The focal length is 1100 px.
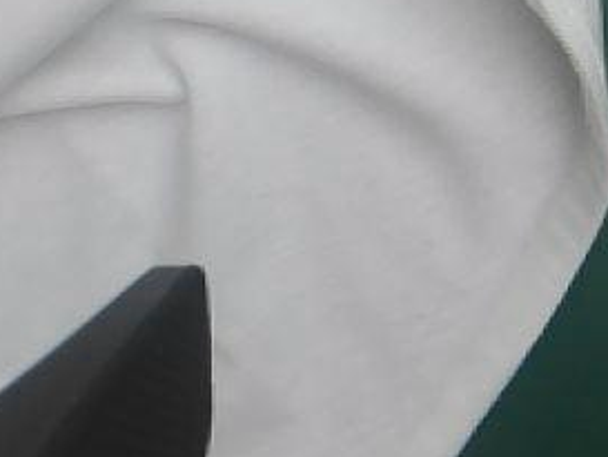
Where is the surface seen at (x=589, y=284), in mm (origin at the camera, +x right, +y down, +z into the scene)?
(60, 12, 230)

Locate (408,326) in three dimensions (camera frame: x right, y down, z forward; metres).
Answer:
(0.022, 0.021, 0.238)

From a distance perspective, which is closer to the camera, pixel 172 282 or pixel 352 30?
pixel 172 282

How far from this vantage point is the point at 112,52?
9.18 inches

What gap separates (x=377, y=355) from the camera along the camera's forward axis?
0.241m

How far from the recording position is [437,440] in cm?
24.3

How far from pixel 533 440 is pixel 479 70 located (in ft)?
0.263

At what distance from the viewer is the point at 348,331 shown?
0.240 meters

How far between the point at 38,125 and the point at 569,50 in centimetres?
11.1

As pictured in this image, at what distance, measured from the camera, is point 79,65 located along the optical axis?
0.235 meters

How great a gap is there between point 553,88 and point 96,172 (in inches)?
3.81

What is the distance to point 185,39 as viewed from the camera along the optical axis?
23.0 cm

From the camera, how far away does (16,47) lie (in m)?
0.235

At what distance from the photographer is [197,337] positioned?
12.1cm

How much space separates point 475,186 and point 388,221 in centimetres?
2.0

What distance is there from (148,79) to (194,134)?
0.015 metres

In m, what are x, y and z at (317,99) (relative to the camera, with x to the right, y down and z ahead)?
(0.002, -0.027, 0.229)

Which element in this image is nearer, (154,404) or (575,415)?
(154,404)

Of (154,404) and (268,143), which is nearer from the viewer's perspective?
(154,404)

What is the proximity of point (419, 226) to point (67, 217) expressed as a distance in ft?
0.241

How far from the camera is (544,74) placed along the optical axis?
22.0 cm
